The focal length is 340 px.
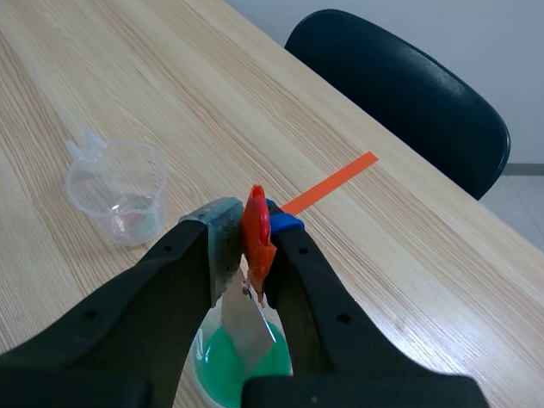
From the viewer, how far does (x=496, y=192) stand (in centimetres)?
141.5

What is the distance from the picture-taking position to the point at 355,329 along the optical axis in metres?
0.06

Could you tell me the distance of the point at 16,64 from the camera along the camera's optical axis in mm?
524

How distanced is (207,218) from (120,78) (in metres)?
0.52

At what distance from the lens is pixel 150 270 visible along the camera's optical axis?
0.255 feet

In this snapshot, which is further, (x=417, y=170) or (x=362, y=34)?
(x=362, y=34)

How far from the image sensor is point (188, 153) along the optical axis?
0.46 m

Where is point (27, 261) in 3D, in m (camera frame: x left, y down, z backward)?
(0.260, 0.061, -0.358)

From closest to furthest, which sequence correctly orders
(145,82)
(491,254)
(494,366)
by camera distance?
(494,366) < (491,254) < (145,82)

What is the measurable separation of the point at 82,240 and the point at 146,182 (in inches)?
3.82

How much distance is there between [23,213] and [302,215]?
1.074ft

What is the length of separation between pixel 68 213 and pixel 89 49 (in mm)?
326

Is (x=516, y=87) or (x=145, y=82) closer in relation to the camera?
(x=145, y=82)

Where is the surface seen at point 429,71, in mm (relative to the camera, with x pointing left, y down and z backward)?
(-246, -207, -518)

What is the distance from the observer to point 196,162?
0.46 m

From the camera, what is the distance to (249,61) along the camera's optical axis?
0.59 m

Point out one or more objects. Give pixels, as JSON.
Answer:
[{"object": "green beaker", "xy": [222, 369]}, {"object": "red clip", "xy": [256, 231]}, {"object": "strip", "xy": [248, 329]}]

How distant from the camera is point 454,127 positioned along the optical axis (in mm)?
497
